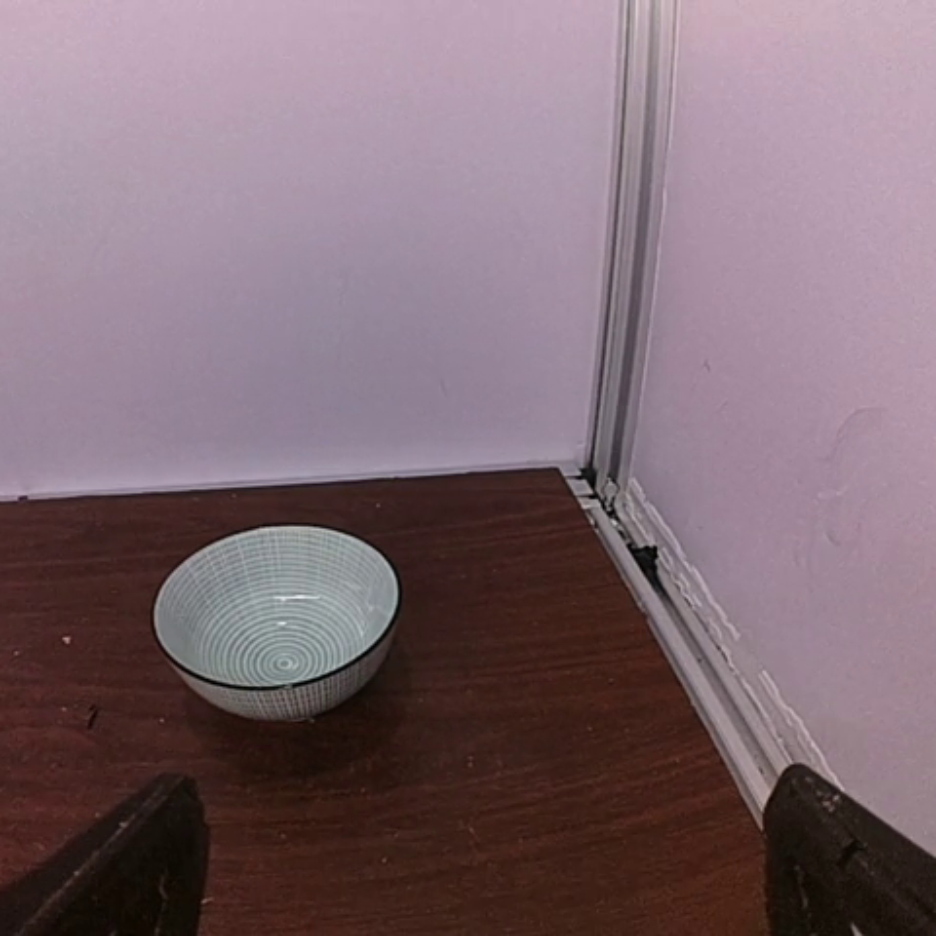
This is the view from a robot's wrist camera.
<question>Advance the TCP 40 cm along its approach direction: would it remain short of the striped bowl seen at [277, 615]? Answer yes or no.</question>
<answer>No</answer>
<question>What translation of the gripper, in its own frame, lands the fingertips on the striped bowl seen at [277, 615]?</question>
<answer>Left: 10 cm / down: 11 cm / forward: 19 cm</answer>
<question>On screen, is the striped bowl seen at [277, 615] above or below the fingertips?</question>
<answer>Above</answer>
